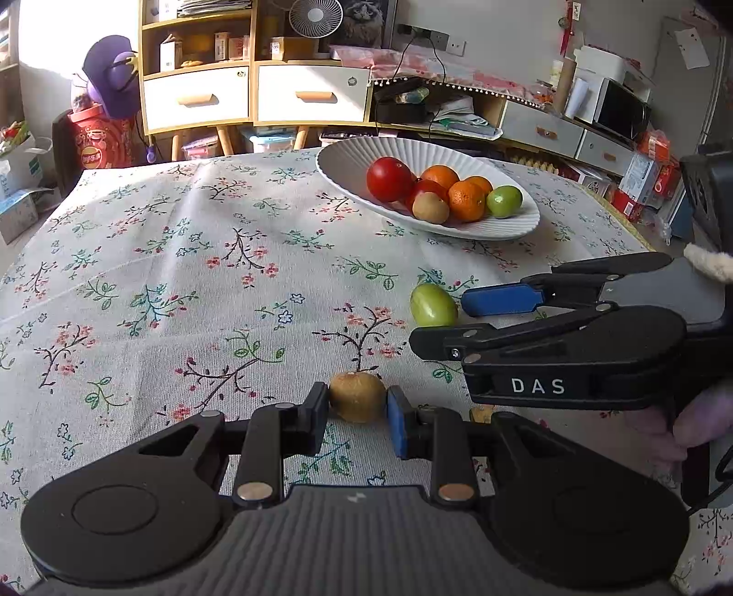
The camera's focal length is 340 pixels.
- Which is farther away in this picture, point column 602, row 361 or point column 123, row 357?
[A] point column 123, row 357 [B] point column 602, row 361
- A
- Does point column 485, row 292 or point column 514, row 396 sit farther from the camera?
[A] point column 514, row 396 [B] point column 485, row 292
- B
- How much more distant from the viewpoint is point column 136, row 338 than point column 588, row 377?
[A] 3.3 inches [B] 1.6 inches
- A
